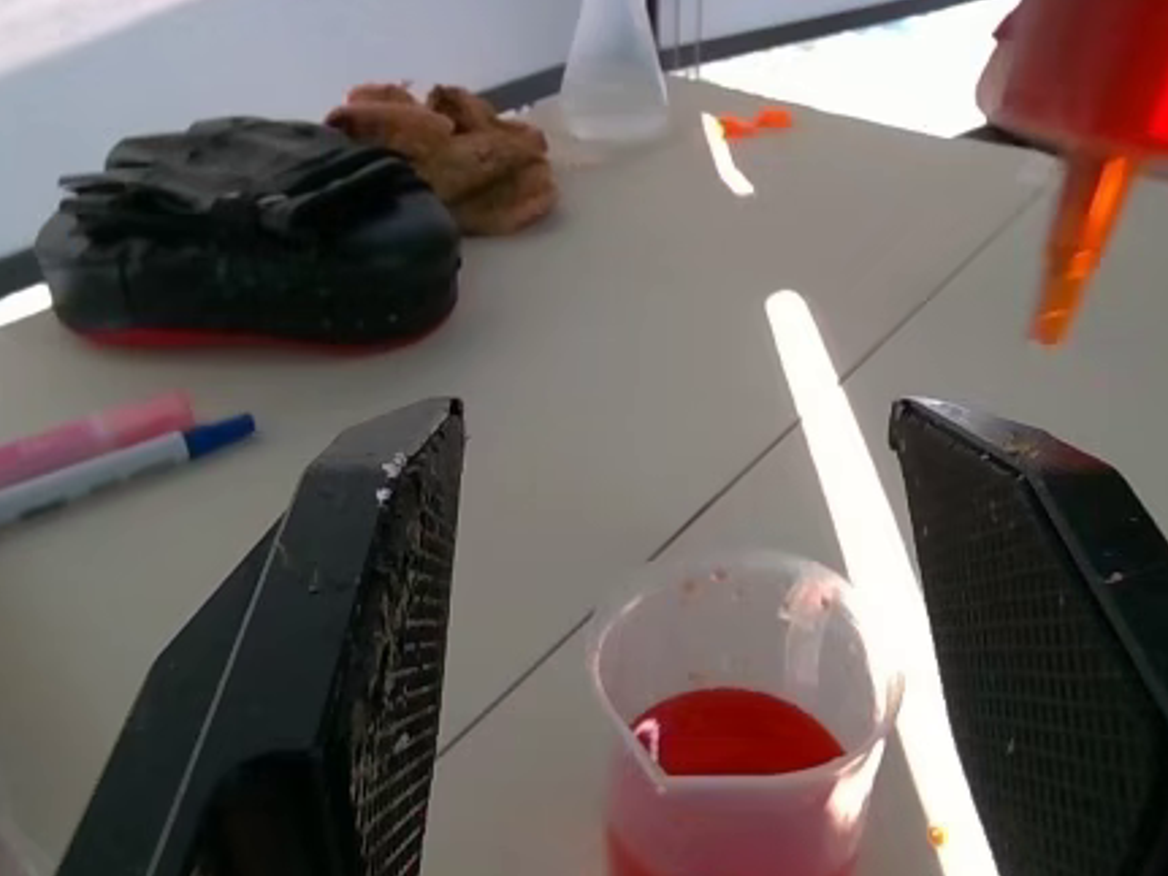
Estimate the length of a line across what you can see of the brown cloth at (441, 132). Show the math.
True size: about 13.4 cm
Edges: (385, 85), (545, 219)
Size in the image = sqrt((545 - 385)^2 + (219 - 85)^2) = 209 px
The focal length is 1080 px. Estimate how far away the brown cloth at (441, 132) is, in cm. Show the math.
Distance = focal length * true size / size in the image = 1080 * 13.4 / 209 = 69.2 cm
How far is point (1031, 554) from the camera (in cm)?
7.4
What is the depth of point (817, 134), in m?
0.803
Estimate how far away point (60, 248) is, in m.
0.543
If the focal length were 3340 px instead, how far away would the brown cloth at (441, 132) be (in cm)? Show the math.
Distance = focal length * true size / size in the image = 3340 * 13.4 / 209 = 214.1 cm
